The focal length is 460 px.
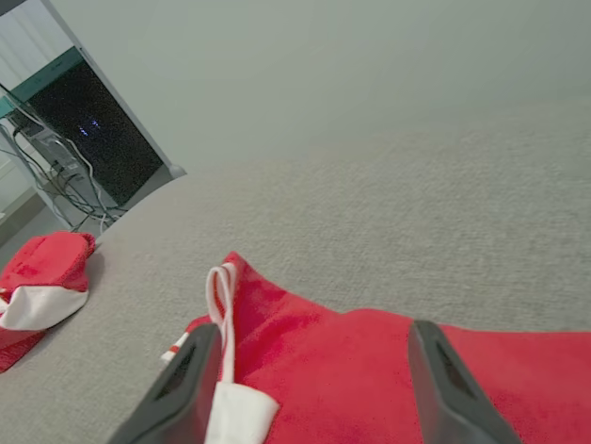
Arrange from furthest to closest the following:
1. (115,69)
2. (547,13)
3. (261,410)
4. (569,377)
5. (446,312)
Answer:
(115,69), (547,13), (446,312), (261,410), (569,377)

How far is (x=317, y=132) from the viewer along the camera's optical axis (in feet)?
2.462

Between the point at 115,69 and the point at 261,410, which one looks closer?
the point at 261,410

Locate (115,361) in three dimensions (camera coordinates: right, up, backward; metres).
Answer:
(-0.109, -0.084, -0.273)

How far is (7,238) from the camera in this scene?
85.66 inches

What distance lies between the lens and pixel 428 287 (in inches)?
7.58

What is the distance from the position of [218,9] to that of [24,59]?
1.990 meters

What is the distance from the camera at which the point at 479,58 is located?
0.553 m

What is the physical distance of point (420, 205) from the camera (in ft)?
0.815

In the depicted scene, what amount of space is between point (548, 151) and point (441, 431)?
203 millimetres

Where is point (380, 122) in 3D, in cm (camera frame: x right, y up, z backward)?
(11.9, 13.8, -67.7)

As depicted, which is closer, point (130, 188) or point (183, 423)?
point (183, 423)

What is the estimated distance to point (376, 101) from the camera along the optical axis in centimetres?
65.9

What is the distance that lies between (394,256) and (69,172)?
155.5cm

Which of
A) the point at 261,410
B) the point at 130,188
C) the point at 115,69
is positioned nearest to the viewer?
the point at 261,410

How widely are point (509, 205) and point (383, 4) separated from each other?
1.415 feet

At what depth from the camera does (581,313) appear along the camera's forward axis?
14.9 centimetres

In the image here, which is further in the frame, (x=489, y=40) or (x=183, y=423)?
(x=489, y=40)

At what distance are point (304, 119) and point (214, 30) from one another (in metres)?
0.178

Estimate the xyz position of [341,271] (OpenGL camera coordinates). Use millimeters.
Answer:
(23, -25, -232)

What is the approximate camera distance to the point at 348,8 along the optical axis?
1.956 ft

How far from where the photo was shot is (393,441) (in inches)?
4.66

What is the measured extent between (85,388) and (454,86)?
20.62 inches
